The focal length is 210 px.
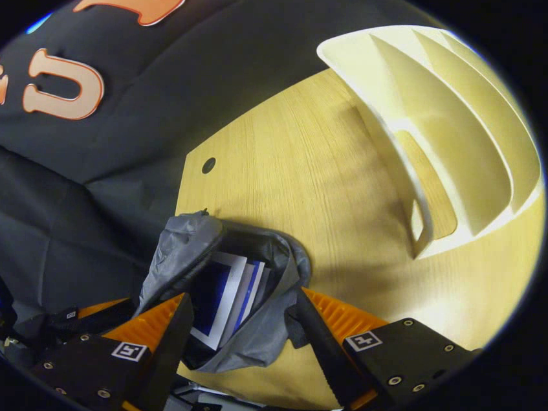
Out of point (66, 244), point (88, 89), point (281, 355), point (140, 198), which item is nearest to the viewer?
point (281, 355)

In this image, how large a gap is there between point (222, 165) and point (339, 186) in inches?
13.13

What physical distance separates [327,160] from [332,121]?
0.336ft

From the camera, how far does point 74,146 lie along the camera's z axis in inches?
17.75

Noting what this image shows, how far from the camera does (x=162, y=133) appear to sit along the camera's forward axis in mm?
559

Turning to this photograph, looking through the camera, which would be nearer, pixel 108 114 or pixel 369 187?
pixel 369 187

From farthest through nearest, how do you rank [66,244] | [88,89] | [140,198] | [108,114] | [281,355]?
1. [140,198]
2. [66,244]
3. [108,114]
4. [88,89]
5. [281,355]

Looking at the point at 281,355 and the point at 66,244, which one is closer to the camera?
the point at 281,355

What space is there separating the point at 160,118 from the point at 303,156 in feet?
1.45

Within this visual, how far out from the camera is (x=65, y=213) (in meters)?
0.53

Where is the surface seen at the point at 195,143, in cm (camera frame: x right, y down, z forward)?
(-25.9, -24.4, 64.4)

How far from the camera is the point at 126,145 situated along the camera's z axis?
21.73 inches

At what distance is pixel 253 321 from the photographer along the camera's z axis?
253 millimetres

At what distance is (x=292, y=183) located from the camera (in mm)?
367

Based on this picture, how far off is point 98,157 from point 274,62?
2.331 feet

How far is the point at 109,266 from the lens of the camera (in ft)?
2.20

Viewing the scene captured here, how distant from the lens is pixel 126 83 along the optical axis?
1.087 ft

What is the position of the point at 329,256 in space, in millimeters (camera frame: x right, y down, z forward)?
(80, 79, 275)

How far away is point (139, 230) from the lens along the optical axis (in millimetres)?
859

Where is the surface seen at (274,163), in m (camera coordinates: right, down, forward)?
(0.002, -0.097, 0.416)

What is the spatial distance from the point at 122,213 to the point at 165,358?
0.97 meters

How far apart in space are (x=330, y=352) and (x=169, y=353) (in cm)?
8.1

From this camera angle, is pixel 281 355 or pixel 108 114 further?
pixel 108 114
